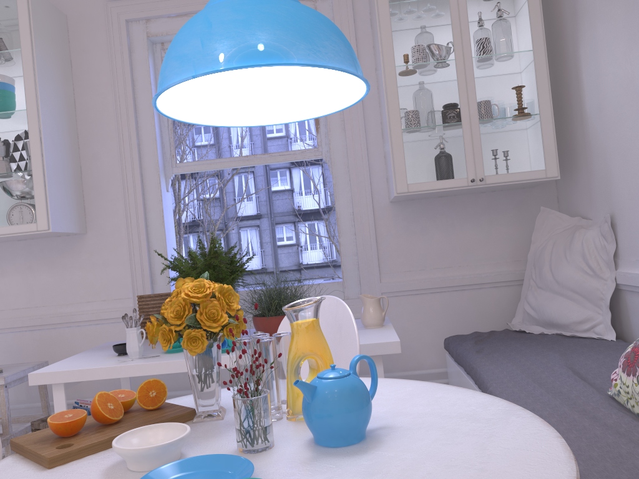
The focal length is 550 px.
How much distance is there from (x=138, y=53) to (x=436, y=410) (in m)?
2.90

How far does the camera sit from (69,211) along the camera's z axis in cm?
311

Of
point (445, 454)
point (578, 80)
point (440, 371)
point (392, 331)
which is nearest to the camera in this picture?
point (445, 454)

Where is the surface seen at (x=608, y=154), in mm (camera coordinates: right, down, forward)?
(1297, -379, 2482)

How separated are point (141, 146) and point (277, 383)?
2.43m

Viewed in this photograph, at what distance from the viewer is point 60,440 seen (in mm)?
1194

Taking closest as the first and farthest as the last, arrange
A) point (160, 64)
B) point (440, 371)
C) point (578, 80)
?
1. point (578, 80)
2. point (440, 371)
3. point (160, 64)

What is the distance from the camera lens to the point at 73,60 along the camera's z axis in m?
3.30

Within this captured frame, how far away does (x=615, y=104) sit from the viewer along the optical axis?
7.79 ft

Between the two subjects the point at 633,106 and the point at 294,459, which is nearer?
the point at 294,459

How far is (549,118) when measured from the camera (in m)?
2.75

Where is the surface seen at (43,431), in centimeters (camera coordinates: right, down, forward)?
(-63, 44, 127)

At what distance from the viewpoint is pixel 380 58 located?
2.83m

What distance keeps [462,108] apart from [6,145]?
2.37 m

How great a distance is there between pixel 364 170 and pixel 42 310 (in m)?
2.08

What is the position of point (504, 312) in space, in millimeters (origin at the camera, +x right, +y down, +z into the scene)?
(1050, 412, 3140)

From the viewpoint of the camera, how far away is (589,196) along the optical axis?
272 centimetres

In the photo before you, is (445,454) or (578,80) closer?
(445,454)

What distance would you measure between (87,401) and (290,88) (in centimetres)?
216

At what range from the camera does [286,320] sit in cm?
203

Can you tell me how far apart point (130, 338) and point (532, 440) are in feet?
5.97

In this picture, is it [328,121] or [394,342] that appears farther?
[328,121]

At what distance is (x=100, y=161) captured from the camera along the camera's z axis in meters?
3.28
